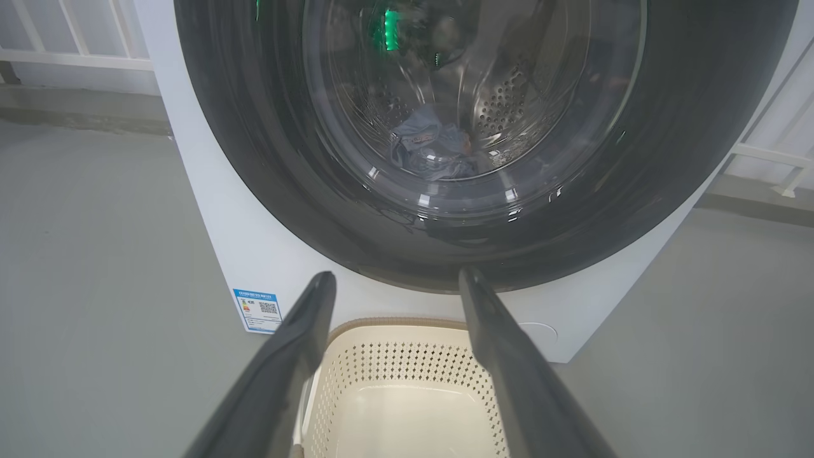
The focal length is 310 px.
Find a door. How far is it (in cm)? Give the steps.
Location: (255, 158)
Endpoints: (221, 147), (728, 147)
Apparent span = 728 - 221 = 507 px
Physical span ≈ 45.5 cm
Depth = focal length · physical span / apparent span = 310 · 45.5 / 507 = 27.8 cm
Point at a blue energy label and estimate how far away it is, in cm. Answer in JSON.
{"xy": [257, 310], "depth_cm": 47.0}
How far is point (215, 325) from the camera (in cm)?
54.0
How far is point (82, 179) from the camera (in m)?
0.758
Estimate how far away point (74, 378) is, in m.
0.436
